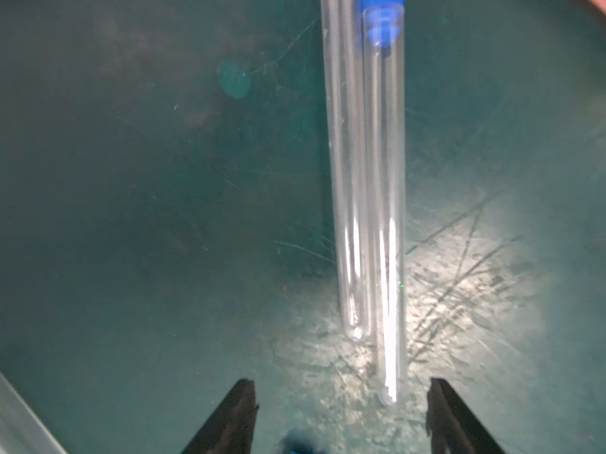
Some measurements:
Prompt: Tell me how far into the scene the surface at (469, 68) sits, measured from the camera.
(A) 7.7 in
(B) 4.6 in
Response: (B)

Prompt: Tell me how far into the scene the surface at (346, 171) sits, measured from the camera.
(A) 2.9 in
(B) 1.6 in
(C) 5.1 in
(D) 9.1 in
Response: (C)

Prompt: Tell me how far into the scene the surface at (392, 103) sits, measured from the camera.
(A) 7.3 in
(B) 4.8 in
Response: (B)

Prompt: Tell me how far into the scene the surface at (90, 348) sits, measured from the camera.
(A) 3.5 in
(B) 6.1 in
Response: (B)

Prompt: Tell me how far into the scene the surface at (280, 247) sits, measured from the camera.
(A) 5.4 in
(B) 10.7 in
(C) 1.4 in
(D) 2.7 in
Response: (A)

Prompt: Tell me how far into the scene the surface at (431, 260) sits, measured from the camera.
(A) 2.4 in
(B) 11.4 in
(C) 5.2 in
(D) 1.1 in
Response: (C)

